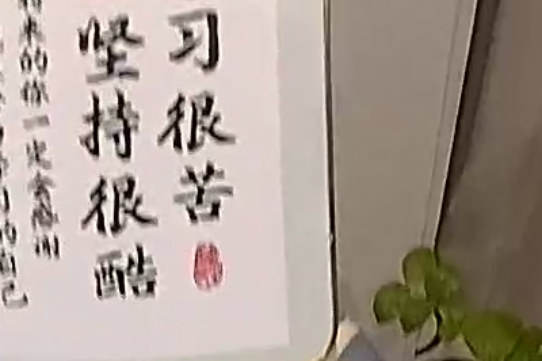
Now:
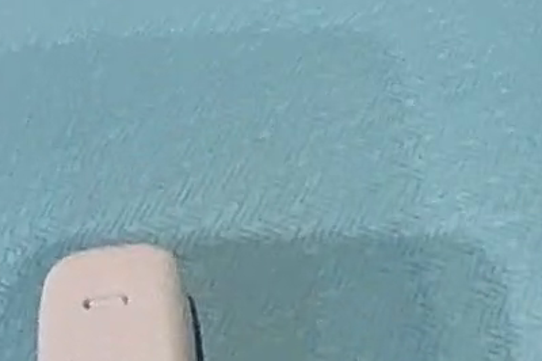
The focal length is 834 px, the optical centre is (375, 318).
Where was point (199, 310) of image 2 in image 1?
out of view
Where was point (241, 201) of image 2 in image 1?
out of view
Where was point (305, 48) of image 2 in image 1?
out of view
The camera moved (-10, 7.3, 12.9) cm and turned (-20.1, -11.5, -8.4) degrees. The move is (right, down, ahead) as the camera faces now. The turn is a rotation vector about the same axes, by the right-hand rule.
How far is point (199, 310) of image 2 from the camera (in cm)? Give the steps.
Same point in image 1: out of view, so can't triangulate
Depth by eye: about 14.4 cm
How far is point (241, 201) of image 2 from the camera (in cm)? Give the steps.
Same point in image 1: out of view, so can't triangulate
Depth by eye: about 15.5 cm
